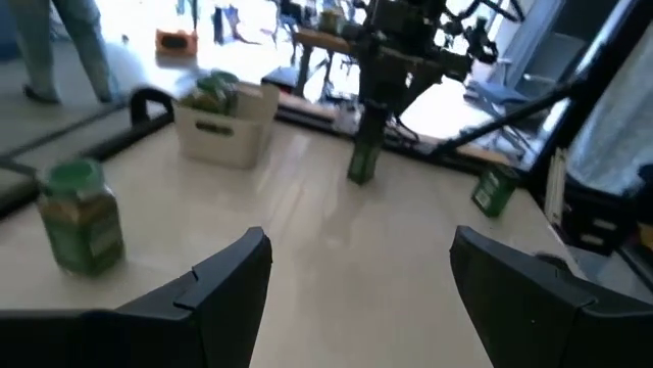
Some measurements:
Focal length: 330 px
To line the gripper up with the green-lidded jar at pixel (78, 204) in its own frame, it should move 22.0cm left and 5.1cm down.
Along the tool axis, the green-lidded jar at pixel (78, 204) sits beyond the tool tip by 15.3cm.
